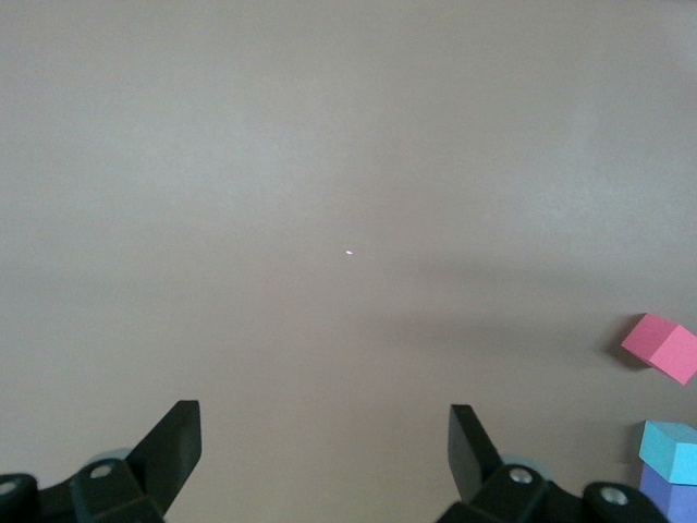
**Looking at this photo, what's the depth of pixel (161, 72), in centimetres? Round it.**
around 56 centimetres

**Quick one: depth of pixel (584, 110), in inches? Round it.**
around 22 inches

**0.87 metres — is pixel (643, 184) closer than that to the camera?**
yes

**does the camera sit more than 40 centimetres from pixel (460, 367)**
yes

